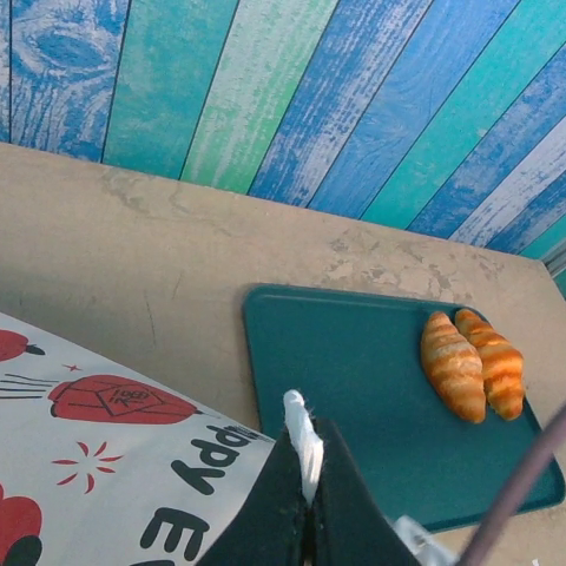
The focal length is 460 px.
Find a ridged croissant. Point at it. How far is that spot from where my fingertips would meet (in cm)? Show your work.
Where the fingertips would meet: pixel (309, 443), depth ≈ 9.5 cm
Ridged croissant: pixel (452, 364), depth ≈ 53.2 cm
Ahead = object depth − fingertip depth = 53.2 − 9.5 = 43.7 cm
Right of the fingertips ≈ 16.8 cm
Down from the fingertips ≈ 6.1 cm
Total distance = √(ahead² + right² + down²) = √(43.7² + 16.8² + 6.1²) = 47.2 cm
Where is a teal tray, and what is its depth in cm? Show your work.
Pixel: (344, 348)
Edge pixels: (250, 293), (511, 471)
Size in the image = √((511 − 250)² + (471 − 293)²) = 316 px
Physical size ≈ 36.4 cm
Depth = focal length × physical size / size in the image = 460 × 36.4 / 316 = 53.0 cm
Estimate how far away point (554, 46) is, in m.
0.553
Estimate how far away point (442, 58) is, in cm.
53.8
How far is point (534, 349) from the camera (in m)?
0.703
